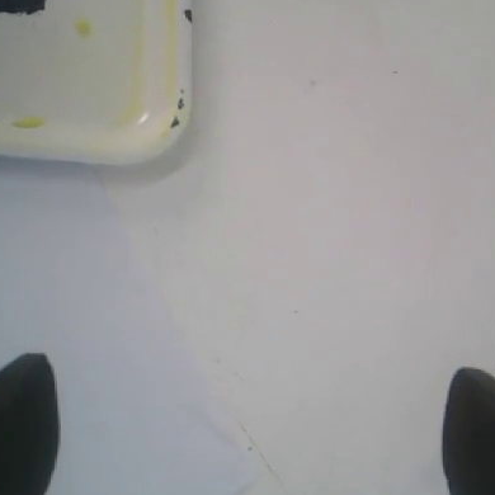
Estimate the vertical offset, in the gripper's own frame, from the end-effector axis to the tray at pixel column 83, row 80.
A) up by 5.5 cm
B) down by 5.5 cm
A
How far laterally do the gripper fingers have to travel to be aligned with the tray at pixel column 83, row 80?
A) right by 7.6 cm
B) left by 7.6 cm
B
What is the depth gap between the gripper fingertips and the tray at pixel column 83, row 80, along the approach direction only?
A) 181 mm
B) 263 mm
A
